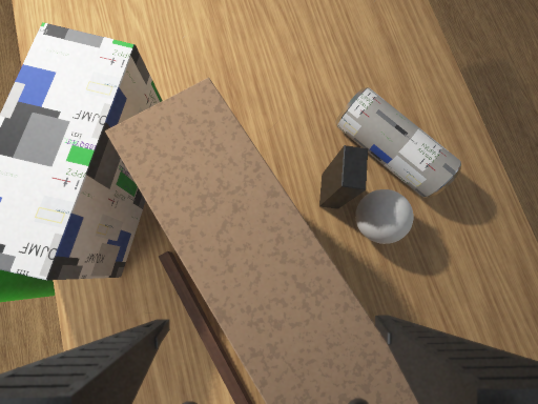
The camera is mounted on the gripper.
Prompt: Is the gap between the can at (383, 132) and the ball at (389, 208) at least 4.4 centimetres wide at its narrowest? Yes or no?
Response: no

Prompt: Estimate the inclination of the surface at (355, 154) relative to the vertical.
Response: roughly 90 degrees

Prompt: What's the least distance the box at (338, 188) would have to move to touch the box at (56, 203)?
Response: roughly 18.3 centimetres

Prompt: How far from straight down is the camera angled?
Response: roughly 13 degrees

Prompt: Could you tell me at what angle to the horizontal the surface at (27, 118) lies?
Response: roughly 0 degrees

